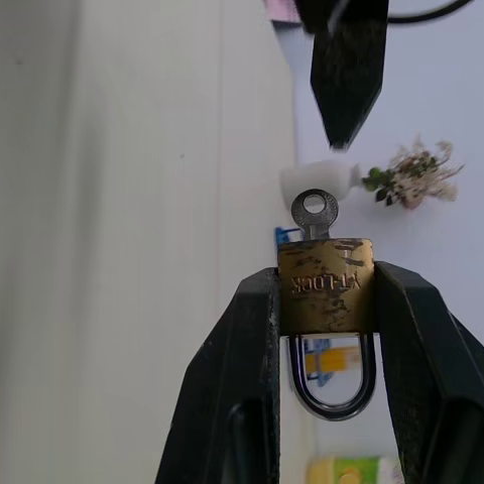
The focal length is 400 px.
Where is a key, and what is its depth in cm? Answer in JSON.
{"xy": [315, 214], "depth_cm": 10.8}
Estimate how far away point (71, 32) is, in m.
0.22
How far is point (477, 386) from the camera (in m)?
0.06
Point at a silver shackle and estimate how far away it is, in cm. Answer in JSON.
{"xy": [336, 411], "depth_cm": 10.0}
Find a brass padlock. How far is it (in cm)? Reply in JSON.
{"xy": [325, 287], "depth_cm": 9.4}
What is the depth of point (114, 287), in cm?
22.3
